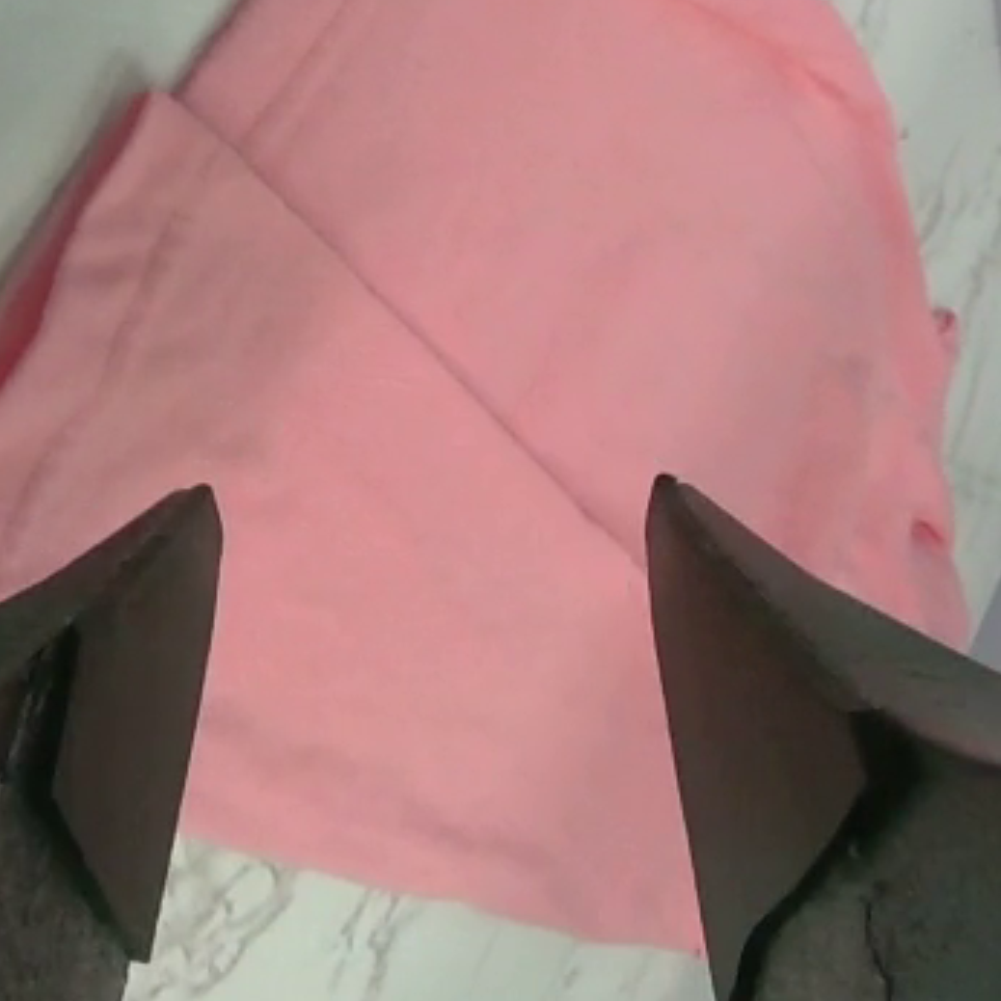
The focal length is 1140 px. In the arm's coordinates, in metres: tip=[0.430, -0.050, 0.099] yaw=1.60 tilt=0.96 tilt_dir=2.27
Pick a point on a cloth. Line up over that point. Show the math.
Cloth: at (516, 218)
Spot straight below the gripper: (73, 371)
Gap right in the image: about 0.126 m
Gap up in the image: about 0.008 m
Image right, in the arm's axes = (cos(yaw), sin(yaw)) = (cos(1.60), sin(1.60)) = (-0.029, 1.000)
Image up, in the arm's axes = (-sin(yaw), cos(yaw)) = (-1.000, -0.029)
Move = gap right * image right + gap up * image up = 0.126 * (-0.029, 1.000) + 0.008 * (-1.000, -0.029) = (-0.012, 0.126) m
New position = tip + move = (0.430, -0.050) + (-0.012, 0.126) = (0.418, 0.076) m
Distance to move = sqrt((-0.012)^2 + 0.126^2) = 0.127 m
Lined up before moving (within 0.02 m)? 0.127 >= 0.02, so no
